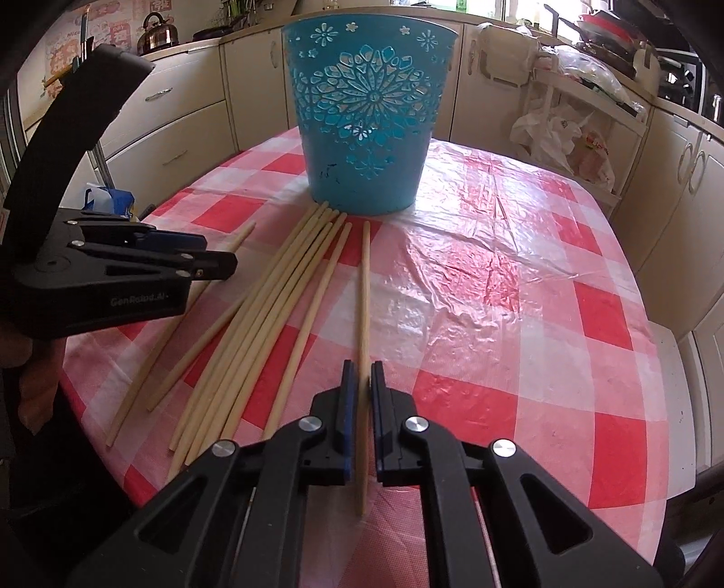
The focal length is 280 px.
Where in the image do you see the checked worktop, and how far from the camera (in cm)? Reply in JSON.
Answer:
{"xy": [520, 316], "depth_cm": 15.5}

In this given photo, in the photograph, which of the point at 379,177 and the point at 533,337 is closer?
the point at 533,337

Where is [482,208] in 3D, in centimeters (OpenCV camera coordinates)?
(11.2, -9.0, 23.7)

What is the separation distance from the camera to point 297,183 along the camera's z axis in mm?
257

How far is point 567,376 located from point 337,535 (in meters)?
0.14

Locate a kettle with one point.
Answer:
(156, 32)

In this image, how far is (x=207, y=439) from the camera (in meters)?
0.10

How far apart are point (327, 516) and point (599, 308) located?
0.744 ft

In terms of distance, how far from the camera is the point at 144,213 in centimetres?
65.3

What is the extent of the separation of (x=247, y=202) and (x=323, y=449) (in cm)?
23.5

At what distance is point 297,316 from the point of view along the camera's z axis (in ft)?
0.51

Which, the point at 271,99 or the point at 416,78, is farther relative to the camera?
the point at 271,99

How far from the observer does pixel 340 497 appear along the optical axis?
0.09 m

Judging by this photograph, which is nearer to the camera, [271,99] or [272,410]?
[272,410]

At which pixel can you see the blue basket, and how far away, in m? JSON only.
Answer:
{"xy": [366, 121], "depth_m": 0.159}

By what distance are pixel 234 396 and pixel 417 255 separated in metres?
0.14

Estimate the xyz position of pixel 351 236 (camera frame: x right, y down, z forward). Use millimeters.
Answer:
(-9, -49, 202)

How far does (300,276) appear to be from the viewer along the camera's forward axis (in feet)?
0.56

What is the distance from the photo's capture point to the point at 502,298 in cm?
16.5

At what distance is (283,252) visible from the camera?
0.19 m
